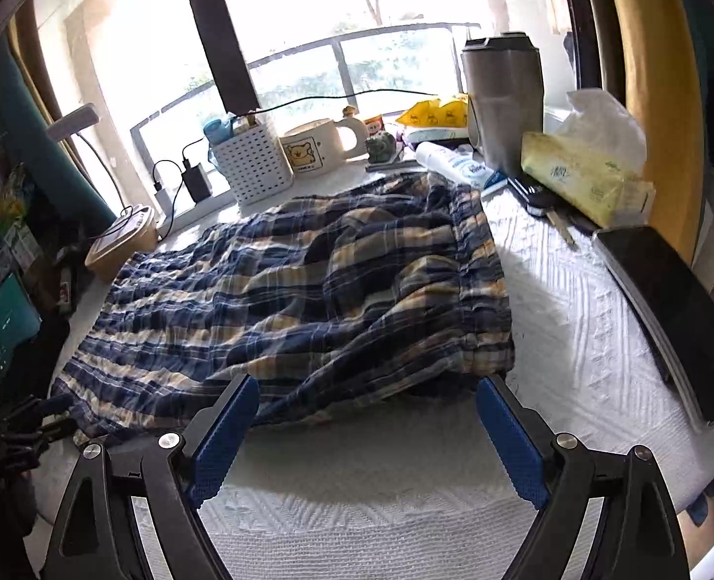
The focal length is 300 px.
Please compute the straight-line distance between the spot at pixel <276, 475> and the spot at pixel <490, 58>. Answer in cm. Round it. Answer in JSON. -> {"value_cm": 37}
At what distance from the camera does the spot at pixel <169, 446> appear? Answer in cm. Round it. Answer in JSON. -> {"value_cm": 6}
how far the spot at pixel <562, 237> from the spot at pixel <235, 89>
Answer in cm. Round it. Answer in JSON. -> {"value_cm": 57}
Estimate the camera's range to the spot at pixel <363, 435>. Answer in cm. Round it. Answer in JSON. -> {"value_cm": 15}
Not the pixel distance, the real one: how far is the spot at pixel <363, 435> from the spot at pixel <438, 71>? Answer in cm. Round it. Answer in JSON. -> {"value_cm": 222}
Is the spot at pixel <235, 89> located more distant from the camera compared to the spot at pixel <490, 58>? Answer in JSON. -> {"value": true}
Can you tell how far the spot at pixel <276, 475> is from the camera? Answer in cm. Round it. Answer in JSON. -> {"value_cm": 14}
